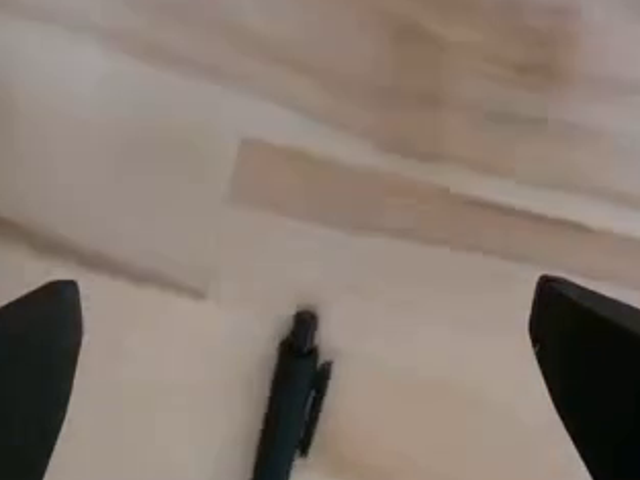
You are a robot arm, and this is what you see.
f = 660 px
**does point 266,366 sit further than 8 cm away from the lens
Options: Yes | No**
Yes

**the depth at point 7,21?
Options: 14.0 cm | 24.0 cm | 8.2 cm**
14.0 cm

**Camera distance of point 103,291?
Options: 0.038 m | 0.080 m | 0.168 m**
0.168 m

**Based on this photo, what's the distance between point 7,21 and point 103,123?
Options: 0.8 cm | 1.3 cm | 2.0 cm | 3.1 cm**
3.1 cm

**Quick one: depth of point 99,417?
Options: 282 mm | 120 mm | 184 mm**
184 mm

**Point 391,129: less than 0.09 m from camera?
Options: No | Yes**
No

